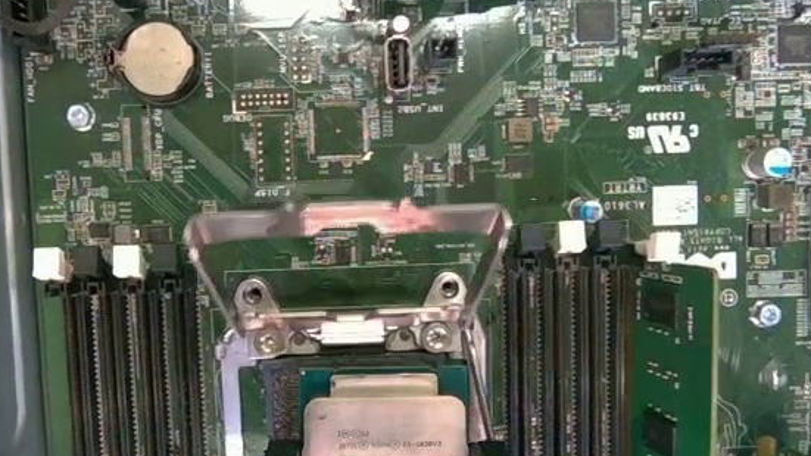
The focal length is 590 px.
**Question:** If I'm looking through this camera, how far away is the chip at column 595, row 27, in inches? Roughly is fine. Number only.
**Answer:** 6

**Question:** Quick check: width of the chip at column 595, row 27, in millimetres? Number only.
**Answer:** 12

